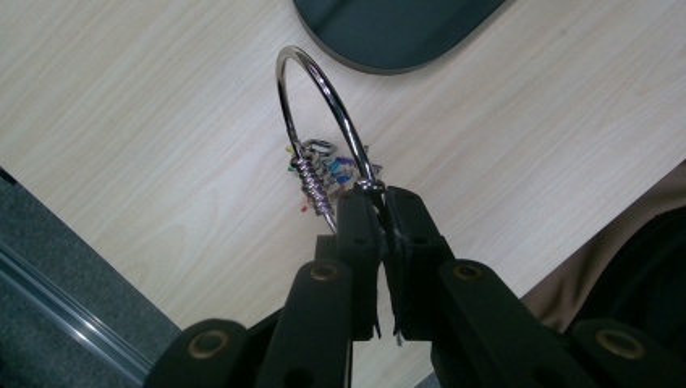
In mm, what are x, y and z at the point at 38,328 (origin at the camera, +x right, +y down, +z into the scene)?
(-952, 421, 1088)

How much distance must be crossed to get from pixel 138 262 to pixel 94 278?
979 mm

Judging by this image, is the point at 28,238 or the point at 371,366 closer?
the point at 371,366

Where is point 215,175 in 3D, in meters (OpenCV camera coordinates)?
(-0.105, -0.016, 0.291)

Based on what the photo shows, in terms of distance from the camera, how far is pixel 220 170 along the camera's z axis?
29.0 centimetres

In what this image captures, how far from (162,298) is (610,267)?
0.44 metres

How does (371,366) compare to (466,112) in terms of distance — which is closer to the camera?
(466,112)

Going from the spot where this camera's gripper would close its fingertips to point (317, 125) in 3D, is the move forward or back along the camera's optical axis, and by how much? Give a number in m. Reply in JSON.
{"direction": "forward", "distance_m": 0.172}

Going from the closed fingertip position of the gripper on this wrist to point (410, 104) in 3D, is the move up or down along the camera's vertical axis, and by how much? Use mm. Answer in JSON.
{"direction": "up", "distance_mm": 80}

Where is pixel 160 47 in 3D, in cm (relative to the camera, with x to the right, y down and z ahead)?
(-14.4, -11.6, 27.5)

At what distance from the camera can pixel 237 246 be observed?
0.30 meters

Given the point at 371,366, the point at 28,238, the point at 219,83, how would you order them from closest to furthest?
the point at 219,83
the point at 371,366
the point at 28,238

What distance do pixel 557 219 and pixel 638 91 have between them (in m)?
0.12

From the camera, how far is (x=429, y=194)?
0.30 m

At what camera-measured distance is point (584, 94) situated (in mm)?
285

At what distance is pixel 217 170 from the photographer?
29.0cm

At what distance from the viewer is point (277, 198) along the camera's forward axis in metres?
0.29

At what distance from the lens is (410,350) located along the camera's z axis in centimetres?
32.1

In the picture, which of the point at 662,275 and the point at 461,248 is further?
the point at 662,275

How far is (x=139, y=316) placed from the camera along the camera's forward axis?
1.09m

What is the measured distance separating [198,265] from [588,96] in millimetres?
356

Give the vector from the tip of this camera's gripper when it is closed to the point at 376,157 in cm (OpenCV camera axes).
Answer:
(1.8, -3.8, 17.7)

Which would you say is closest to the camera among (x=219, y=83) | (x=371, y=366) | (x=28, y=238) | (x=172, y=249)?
(x=219, y=83)

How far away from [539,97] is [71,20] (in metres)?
0.38

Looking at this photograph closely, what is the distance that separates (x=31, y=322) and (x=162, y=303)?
1161 millimetres

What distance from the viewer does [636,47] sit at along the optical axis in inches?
11.03

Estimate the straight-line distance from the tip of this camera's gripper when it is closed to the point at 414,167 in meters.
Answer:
0.19
